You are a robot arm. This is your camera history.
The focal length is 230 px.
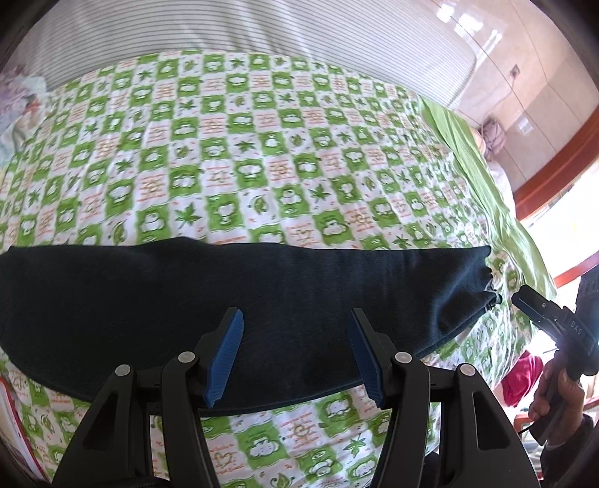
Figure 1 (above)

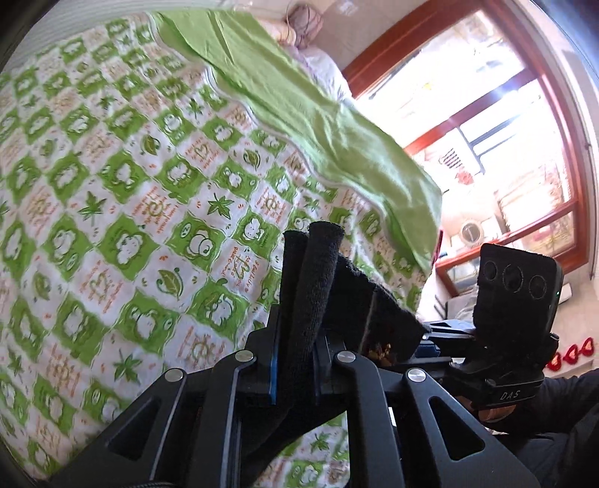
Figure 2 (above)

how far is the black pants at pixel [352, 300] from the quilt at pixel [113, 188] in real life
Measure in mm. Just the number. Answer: 200
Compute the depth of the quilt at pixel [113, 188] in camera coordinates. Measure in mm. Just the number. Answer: 145
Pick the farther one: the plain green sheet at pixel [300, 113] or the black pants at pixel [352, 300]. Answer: plain green sheet
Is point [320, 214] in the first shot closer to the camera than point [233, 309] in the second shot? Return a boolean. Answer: false
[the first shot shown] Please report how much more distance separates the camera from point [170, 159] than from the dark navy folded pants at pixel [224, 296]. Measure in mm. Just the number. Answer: 50
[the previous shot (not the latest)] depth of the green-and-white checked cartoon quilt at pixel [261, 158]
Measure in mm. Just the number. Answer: 286
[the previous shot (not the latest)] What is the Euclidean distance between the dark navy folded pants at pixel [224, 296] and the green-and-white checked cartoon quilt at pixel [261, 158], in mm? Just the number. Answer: 189
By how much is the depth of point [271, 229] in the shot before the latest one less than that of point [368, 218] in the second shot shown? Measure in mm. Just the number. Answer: 51
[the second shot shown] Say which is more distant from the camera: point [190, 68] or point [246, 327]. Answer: point [190, 68]
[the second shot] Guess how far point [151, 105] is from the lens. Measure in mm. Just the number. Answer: 181
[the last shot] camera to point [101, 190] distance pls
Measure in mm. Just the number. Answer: 137
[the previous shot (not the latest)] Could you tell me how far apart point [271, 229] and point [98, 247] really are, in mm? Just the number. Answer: 187
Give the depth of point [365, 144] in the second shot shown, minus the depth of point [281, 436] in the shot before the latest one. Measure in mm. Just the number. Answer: 205
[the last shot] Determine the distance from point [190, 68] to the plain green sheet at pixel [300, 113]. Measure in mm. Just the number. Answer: 193
